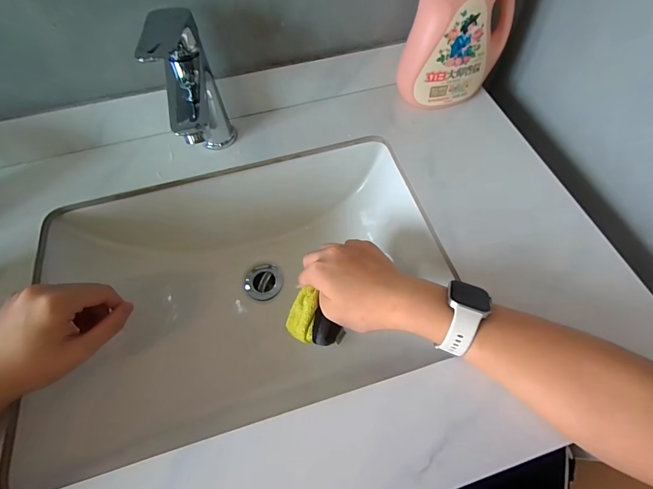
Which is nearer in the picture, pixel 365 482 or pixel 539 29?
pixel 365 482

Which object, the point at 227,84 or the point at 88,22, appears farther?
the point at 88,22

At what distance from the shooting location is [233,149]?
46.7 centimetres

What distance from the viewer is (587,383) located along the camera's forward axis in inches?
9.55

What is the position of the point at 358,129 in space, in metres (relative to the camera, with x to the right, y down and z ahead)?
(0.047, -0.163, 0.473)

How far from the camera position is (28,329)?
0.30m

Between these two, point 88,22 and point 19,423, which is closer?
point 19,423

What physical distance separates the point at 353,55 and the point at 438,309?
36.6 centimetres

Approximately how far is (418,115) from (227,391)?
448mm

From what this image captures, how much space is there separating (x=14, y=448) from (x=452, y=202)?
0.49 meters

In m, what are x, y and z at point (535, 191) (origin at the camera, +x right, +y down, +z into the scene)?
(0.251, -0.064, 0.393)

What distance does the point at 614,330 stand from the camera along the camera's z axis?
31.2cm

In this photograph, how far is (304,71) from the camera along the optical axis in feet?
1.52

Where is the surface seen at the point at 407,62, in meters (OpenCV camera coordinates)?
(0.109, -0.243, 0.442)

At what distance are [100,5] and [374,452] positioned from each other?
30.09 inches

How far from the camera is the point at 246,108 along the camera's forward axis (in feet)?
1.55

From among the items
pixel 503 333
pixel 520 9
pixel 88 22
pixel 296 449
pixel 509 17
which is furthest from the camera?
pixel 88 22

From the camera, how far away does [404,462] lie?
276 millimetres

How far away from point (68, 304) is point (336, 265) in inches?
9.63

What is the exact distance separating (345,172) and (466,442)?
361mm

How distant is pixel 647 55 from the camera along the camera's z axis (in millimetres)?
338

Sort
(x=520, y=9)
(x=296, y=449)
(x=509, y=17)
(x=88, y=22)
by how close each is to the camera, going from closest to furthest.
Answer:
(x=296, y=449)
(x=509, y=17)
(x=520, y=9)
(x=88, y=22)

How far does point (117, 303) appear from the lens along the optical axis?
1.190ft
